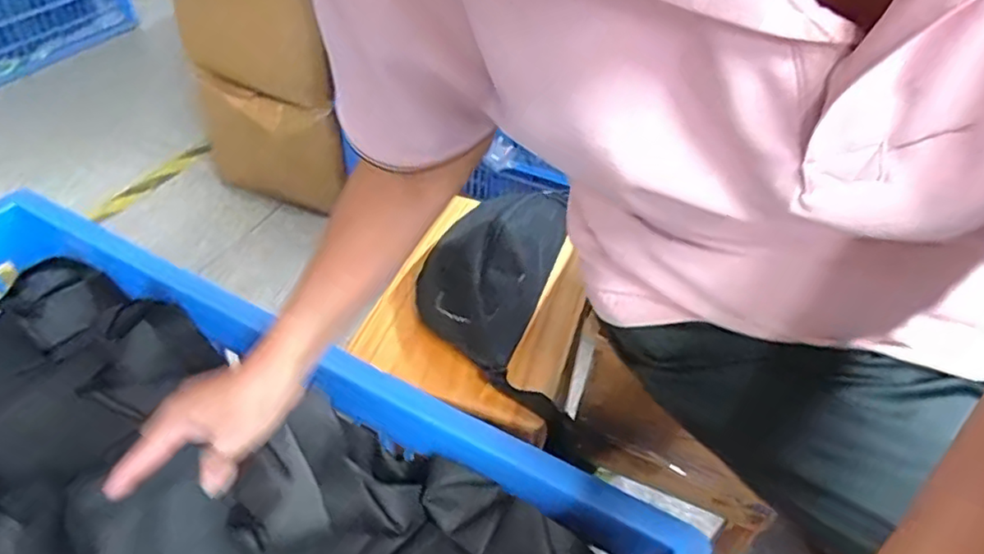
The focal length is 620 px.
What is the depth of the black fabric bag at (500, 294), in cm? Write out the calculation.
Opposite edges: (563, 191), (477, 364)
True span ≈ 22.2 cm
Span in pixels = √((563 − 477)² + (364 − 191)²) = 193 px
Distance from the camera = focal length × true span / span in pixels = 620 × 22.2 / 193 = 71.3 cm
